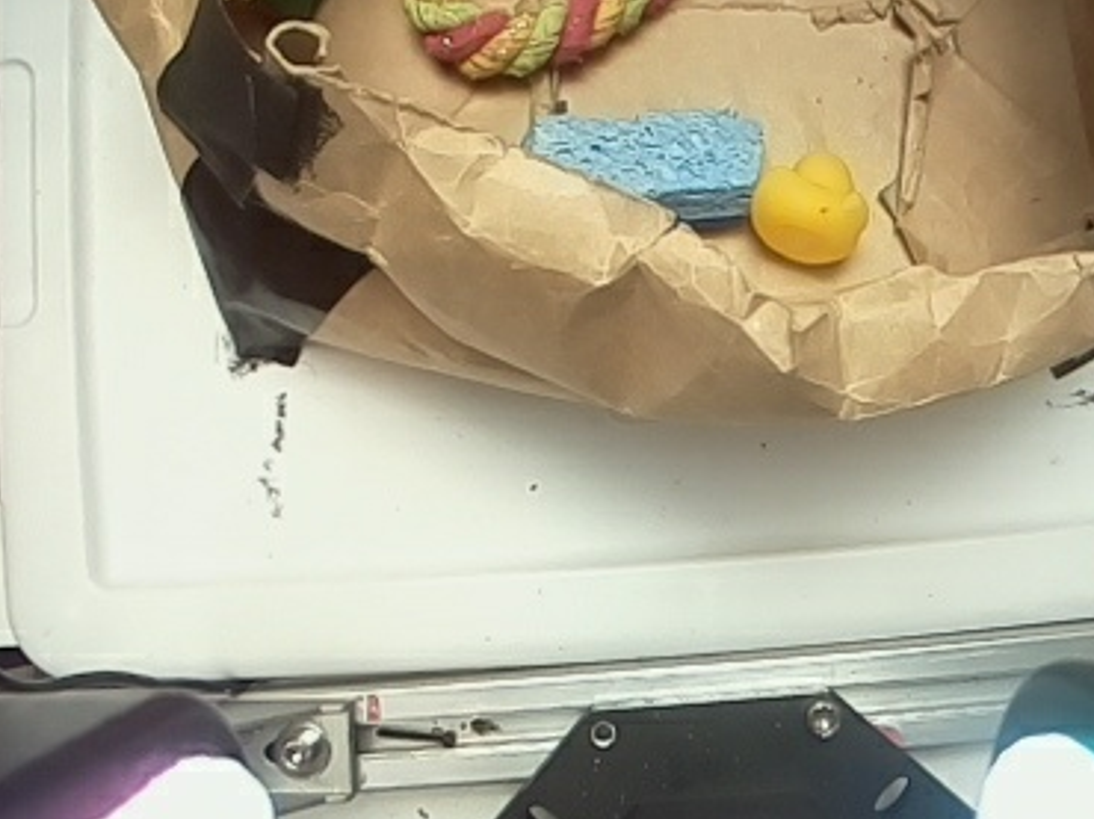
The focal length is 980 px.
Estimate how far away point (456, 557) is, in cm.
27.9
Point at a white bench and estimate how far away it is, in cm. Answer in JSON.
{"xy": [672, 545], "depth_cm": 27.9}
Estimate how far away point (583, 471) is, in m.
0.281
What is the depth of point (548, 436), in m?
0.281
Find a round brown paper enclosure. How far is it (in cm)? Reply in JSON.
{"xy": [581, 317], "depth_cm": 18.9}
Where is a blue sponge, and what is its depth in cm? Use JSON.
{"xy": [649, 158], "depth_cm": 26.7}
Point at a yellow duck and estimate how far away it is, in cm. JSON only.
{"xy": [808, 211], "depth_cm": 26.8}
